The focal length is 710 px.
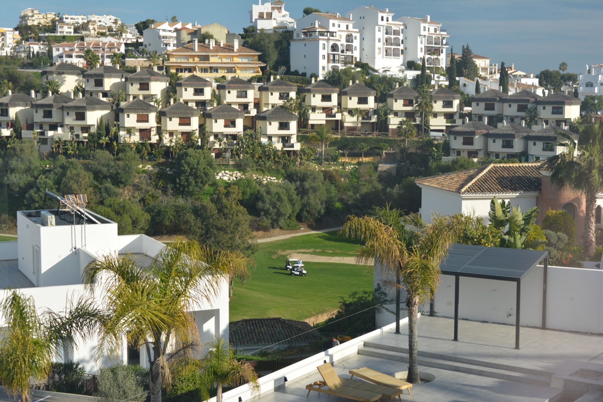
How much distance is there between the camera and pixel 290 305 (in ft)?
130

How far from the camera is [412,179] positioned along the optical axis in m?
66.8

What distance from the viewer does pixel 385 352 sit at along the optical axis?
1831 cm

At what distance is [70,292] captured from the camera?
2147cm

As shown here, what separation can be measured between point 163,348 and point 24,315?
3.56 m

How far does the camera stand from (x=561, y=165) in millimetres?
34219

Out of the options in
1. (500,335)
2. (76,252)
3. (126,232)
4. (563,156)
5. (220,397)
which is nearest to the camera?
(220,397)

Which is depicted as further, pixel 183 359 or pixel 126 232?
pixel 126 232

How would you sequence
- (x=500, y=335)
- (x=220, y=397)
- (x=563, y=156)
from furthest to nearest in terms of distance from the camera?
(x=563, y=156) > (x=500, y=335) > (x=220, y=397)

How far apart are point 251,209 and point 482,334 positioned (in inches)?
1931

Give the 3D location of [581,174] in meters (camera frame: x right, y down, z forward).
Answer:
(13.29, -1.28, 33.53)

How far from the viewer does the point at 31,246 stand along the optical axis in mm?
26734

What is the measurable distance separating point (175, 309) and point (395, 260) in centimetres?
535

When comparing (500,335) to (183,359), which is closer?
(183,359)

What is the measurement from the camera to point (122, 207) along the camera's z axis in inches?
2340

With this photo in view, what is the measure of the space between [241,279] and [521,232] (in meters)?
20.3

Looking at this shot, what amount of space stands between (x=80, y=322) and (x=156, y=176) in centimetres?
5522

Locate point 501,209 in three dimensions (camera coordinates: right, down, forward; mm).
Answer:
(8191, 353, 28875)

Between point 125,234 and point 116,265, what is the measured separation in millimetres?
44102

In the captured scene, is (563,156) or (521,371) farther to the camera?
(563,156)

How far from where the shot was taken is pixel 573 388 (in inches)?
604

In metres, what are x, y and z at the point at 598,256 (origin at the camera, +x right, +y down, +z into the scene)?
(13.78, 2.57, 32.75)

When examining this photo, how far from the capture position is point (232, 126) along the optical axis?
255 ft
